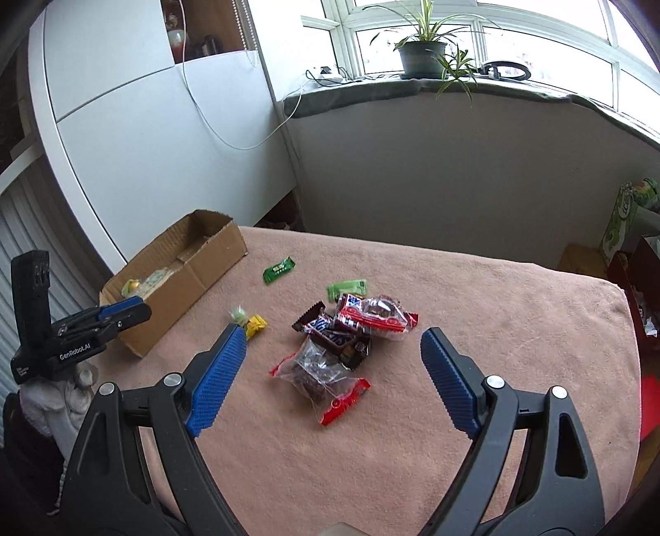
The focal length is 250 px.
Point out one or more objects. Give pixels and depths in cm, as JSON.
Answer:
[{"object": "white cabinet", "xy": [164, 136], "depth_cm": 42.1}, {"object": "dark green packet", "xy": [279, 269], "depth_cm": 34.0}, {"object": "potted plant", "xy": [424, 53], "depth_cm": 46.2}]

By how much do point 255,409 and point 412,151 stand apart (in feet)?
2.22

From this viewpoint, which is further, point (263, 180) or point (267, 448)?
point (263, 180)

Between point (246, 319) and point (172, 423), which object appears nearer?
point (172, 423)

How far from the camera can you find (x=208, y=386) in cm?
7.1

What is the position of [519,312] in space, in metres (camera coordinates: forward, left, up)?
(0.213, -0.199, -0.055)

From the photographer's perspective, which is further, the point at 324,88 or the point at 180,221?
the point at 324,88

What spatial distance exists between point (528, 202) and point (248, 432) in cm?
79.4

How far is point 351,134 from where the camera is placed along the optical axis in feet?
2.20

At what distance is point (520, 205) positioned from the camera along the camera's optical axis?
22.18 inches

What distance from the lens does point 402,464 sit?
143 mm

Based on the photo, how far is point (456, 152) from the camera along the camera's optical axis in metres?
0.57

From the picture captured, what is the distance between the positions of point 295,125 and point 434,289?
2.257 feet

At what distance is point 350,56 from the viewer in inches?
41.24

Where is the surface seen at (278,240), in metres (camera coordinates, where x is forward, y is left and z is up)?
(0.401, 0.086, 0.034)

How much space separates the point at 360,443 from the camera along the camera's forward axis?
0.17 metres

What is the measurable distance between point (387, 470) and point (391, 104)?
0.71m

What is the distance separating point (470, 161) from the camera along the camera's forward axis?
1.847 feet
